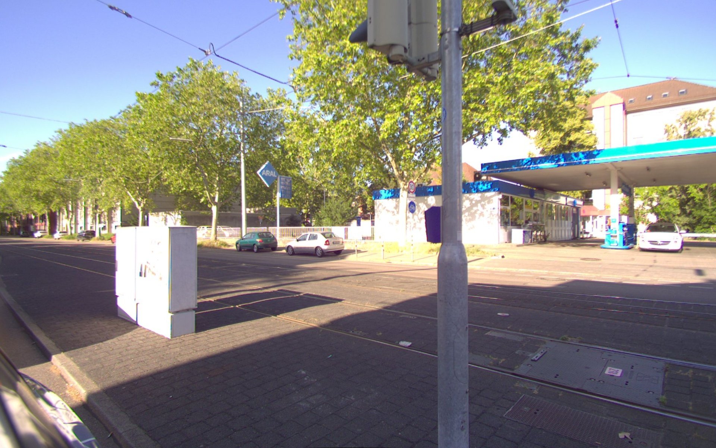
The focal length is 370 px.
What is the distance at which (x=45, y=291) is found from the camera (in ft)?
28.1

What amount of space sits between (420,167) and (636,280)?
461 inches

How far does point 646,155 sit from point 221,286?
20.0 m

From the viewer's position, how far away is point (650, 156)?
17741 millimetres

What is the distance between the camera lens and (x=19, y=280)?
10873 millimetres

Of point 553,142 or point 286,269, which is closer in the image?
point 286,269

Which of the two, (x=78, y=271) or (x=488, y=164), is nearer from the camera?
(x=78, y=271)

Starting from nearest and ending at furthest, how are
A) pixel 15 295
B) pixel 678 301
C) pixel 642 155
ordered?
1. pixel 678 301
2. pixel 15 295
3. pixel 642 155

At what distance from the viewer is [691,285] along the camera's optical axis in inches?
375

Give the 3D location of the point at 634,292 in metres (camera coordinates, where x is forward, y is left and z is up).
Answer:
(7.94, -6.01, -1.45)

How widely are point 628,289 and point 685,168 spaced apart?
1933 centimetres

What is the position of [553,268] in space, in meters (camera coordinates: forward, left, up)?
(13.97, -7.55, -1.67)

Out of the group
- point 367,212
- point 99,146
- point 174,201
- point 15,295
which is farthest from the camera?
point 367,212

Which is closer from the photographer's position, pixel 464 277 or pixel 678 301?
pixel 678 301

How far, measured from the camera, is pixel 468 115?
1.96 m

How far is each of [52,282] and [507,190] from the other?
902 inches

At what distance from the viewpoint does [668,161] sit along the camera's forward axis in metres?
19.3

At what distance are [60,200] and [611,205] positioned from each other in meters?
83.0

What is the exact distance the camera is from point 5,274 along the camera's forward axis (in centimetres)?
1263

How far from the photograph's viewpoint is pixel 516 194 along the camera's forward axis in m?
25.0

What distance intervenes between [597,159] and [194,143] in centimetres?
2811

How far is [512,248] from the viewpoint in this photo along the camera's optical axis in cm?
2118

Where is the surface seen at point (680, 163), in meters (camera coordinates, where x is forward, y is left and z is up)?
(20.10, -17.72, 3.09)
